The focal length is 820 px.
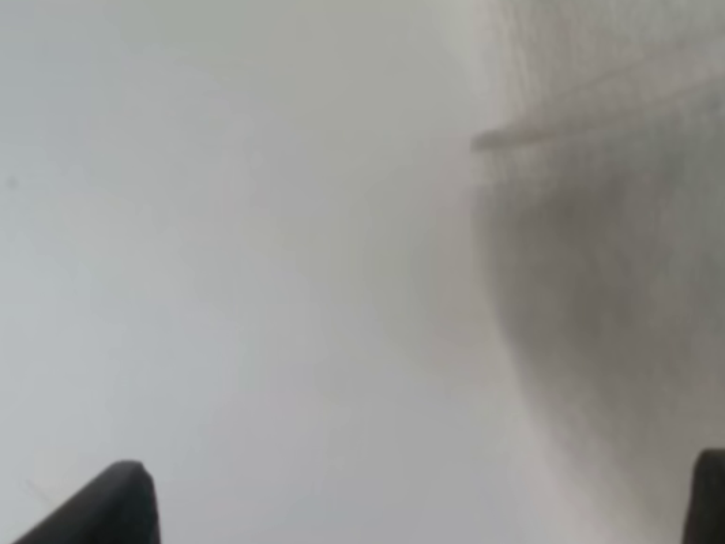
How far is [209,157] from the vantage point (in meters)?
0.181

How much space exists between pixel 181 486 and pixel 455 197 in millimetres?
94

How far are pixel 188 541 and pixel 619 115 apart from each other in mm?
138

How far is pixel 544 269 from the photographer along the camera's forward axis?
0.556 feet

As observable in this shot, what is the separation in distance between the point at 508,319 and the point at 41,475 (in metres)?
0.118

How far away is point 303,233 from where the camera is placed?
0.594ft

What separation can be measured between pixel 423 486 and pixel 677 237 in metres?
0.078

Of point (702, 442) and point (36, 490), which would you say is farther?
point (36, 490)

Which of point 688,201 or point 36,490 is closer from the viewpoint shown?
point 688,201

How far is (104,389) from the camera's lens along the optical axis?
0.195m

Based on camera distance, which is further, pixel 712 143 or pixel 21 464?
pixel 21 464

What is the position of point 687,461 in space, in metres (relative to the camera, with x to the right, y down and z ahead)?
(0.067, 0.039, 0.170)

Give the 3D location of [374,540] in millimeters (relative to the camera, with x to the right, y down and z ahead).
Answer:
(3, 63, 193)

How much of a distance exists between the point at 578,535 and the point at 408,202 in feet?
0.266

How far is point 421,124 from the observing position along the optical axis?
171 mm

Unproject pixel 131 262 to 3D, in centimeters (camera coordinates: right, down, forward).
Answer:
(-5.2, -0.2, 18.8)

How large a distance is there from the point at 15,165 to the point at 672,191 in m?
0.140

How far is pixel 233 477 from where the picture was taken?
0.639 feet

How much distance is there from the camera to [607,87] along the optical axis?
0.159 m

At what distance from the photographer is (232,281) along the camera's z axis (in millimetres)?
186

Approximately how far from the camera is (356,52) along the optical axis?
0.172m
